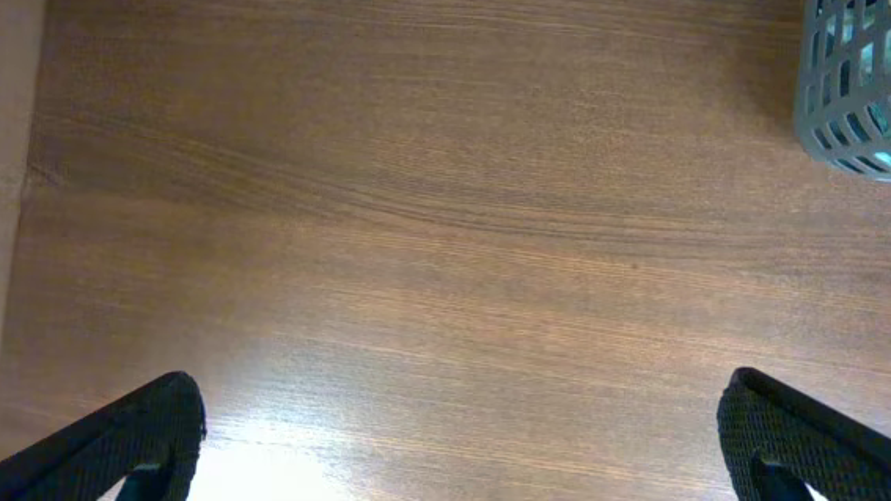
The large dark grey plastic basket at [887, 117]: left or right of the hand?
Right.
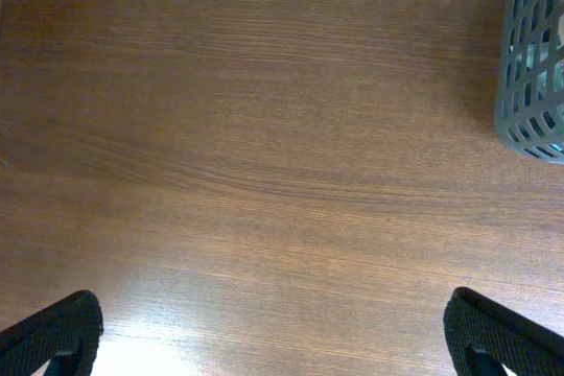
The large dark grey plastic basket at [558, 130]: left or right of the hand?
Right.
